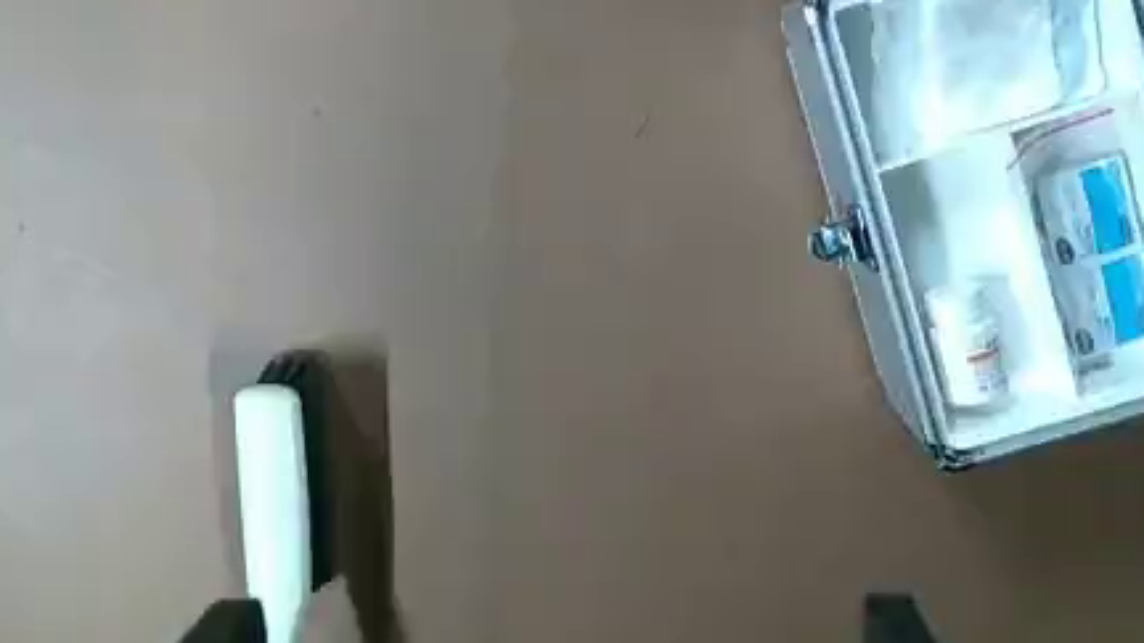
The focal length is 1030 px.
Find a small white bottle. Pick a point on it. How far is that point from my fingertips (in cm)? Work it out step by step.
Where the fingertips would meet: at (574, 607), depth ≈ 15.6 cm
Small white bottle: at (959, 308), depth ≈ 50.6 cm
Ahead = object depth - fingertip depth = 50.6 - 15.6 = 35.0 cm
Right of the fingertips ≈ 17.1 cm
Down from the fingertips ≈ -2.5 cm
Straight-line distance = √(ahead² + right² + down²) = √(35.0² + 17.1² + (-2.5)²) = 39.0 cm
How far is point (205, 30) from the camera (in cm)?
60.2
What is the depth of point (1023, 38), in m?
0.490
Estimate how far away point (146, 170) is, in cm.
61.5
